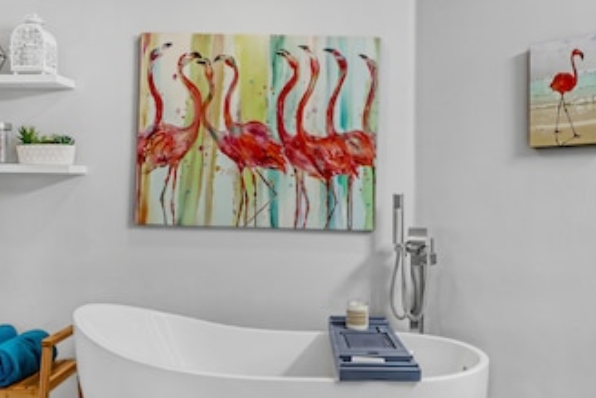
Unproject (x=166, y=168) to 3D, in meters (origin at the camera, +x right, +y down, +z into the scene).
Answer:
(-0.58, -0.14, 2.70)

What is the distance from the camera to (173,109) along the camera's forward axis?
2.70 m

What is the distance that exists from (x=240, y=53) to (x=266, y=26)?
17cm

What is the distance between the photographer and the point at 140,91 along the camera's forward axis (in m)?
2.71

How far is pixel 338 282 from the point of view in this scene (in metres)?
2.70

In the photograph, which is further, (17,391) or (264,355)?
(264,355)

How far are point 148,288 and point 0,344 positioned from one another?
641 mm

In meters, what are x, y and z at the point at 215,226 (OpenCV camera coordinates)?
(-0.37, 0.12, 2.71)

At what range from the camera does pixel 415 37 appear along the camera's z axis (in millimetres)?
2683

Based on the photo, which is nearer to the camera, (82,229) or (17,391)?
(17,391)

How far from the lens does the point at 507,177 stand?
7.92 feet

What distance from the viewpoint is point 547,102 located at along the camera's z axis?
226 centimetres

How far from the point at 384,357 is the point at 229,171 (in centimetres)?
115

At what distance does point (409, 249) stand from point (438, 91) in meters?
0.69

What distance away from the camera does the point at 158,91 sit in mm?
2701

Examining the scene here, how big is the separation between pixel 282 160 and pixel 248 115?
252 millimetres

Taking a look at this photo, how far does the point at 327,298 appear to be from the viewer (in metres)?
2.71

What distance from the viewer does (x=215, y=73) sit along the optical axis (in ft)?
8.82

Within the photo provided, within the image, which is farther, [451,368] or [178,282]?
[178,282]

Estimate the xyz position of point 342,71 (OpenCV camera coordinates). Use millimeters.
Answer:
(193, -556, 2664)

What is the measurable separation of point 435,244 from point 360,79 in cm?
78
